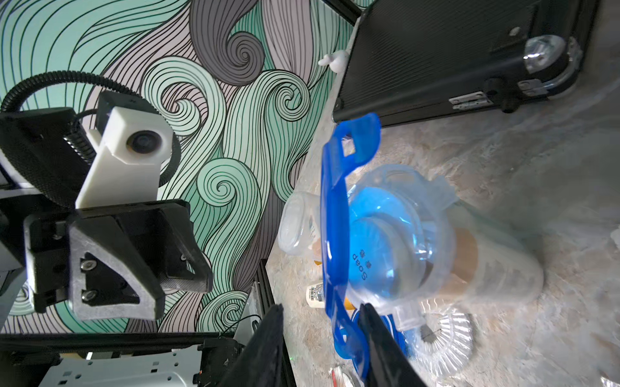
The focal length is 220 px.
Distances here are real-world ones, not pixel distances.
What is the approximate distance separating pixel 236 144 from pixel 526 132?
0.577 m

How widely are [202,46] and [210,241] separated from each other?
18.96 inches

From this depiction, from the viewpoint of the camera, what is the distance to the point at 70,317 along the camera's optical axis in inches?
22.00

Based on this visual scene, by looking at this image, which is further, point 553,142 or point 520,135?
point 520,135

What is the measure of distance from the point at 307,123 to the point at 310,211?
1.556 feet

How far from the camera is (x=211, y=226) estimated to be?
0.638 meters

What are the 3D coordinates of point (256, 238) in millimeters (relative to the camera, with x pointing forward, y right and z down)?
(703, -192, 143)

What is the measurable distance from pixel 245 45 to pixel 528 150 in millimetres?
590

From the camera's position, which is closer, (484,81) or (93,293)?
(93,293)

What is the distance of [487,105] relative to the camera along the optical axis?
0.211 metres

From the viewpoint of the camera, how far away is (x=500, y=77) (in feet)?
0.578

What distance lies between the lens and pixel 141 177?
170 millimetres

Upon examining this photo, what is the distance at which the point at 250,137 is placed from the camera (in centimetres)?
60.8

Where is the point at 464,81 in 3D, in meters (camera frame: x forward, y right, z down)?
(0.197, 0.134, -0.093)

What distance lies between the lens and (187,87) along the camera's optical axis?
0.522 m

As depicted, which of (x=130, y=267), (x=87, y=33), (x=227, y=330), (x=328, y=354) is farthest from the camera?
(x=227, y=330)

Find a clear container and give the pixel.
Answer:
(470, 264)

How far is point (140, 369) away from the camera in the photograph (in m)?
0.342
